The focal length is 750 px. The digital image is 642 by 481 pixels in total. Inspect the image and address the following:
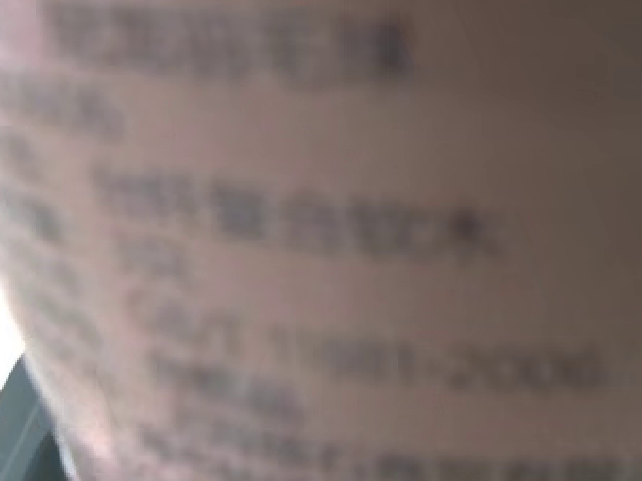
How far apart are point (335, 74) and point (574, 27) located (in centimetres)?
1.2

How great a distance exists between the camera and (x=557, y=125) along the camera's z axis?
0.119ft

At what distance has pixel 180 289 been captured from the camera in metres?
0.051

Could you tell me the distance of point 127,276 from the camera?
0.173 ft

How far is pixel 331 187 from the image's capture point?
0.041 meters

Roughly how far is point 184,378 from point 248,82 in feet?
0.081

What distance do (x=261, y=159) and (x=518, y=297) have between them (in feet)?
0.054

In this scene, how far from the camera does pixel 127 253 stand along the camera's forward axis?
0.051 metres

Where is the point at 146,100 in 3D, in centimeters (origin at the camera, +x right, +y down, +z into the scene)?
(-1.0, -0.8, 4.2)

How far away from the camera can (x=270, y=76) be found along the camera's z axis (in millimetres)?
39

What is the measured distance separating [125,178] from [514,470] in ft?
0.107

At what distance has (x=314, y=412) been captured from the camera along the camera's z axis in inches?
2.01

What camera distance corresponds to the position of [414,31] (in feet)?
0.118

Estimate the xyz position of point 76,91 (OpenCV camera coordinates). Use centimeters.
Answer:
(-1.4, -0.9, 4.4)

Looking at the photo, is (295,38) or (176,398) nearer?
(295,38)

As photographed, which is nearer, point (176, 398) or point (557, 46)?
point (557, 46)

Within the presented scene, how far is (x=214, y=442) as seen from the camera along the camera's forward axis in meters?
0.059

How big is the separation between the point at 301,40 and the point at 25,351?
0.045 metres

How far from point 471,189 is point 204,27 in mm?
16

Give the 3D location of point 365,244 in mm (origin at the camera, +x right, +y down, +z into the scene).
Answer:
(3, 0, 42)
